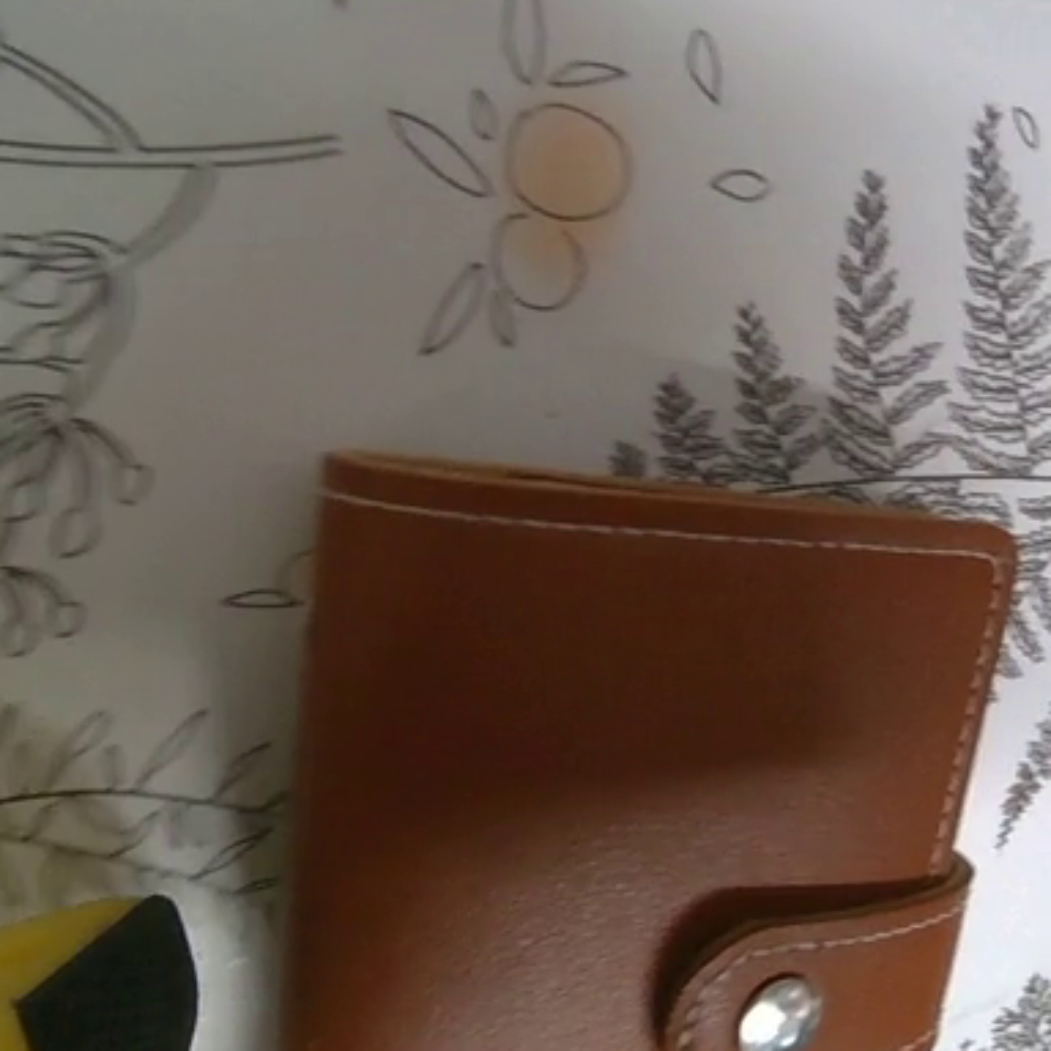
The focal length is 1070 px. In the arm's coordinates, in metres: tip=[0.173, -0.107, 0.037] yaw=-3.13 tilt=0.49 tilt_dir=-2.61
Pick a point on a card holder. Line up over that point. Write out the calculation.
Card holder: pixel (630, 797)
Going straight down, the gripper lands at: (607, 913)
Offset right in the picture ≈ 0.002 m
Offset up in the picture ≈ 0.012 m
Picture right, in the arm's axes = (cos(yaw), sin(yaw)) = (cos(-3.13), sin(-3.13)) = (-1.000, -0.012)
Picture up, in the arm's axes = (-sin(yaw), cos(yaw)) = (0.012, -1.000)
Move = offset right × picture right + offset up × picture up = 0.002 × (-1.000, -0.012) + 0.012 × (0.012, -1.000) = (-0.002, -0.012) m
New position = tip + move = (0.173, -0.107) + (-0.002, -0.012) = (0.171, -0.119) m
Length of the move = √((-0.002)² + (-0.012)²) = 0.012 m
Already lined up (within 0.02 m)? 0.012 < 0.02, so yes
